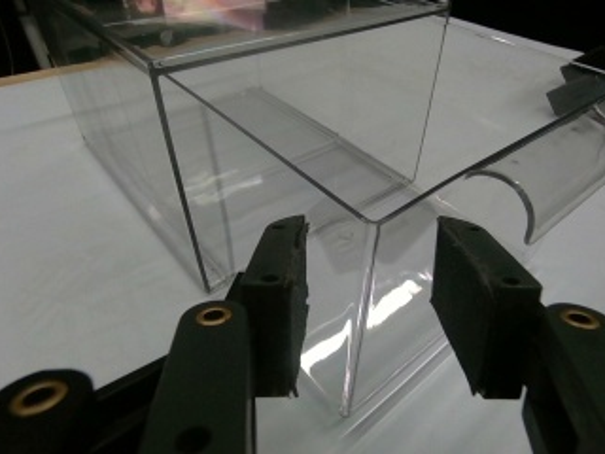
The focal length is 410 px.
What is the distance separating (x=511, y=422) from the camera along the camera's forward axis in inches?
6.11

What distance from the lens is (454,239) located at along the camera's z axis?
8.8 centimetres

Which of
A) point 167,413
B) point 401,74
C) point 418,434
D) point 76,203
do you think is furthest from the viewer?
point 76,203

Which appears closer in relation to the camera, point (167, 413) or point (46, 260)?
point (167, 413)

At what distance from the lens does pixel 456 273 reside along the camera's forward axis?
8.6cm

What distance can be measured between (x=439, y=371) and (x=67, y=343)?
0.535 ft

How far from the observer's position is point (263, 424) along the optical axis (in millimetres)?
158

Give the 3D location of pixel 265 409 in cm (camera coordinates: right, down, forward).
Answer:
(-1.4, 7.2, 16.2)

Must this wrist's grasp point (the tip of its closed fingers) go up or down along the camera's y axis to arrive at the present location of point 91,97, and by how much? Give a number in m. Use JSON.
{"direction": "up", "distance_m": 0.076}

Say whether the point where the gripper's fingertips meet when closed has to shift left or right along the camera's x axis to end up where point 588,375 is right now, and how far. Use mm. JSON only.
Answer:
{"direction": "right", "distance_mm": 22}

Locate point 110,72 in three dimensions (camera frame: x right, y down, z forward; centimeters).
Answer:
(-7.8, -6.3, 17.1)

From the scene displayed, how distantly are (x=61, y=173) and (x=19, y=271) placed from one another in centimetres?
9.2

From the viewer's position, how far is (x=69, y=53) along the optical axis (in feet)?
0.728

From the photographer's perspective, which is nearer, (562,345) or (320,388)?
(562,345)

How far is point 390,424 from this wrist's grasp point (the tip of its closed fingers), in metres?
0.085

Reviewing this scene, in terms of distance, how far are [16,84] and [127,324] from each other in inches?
12.89

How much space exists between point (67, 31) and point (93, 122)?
62 millimetres

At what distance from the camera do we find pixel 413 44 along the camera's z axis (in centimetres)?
20.9

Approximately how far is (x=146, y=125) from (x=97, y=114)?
0.097m

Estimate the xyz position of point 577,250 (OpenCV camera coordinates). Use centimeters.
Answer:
(16.3, 1.4, 23.0)

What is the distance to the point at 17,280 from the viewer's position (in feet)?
0.697

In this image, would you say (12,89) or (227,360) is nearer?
(227,360)

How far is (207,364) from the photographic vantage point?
6.1 centimetres

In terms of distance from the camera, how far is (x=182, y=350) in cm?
6.4

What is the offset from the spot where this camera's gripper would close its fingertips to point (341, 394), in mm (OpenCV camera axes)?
(-2, 61, 53)

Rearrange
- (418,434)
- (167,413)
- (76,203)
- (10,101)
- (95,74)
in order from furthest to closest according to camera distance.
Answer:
(10,101), (76,203), (95,74), (418,434), (167,413)
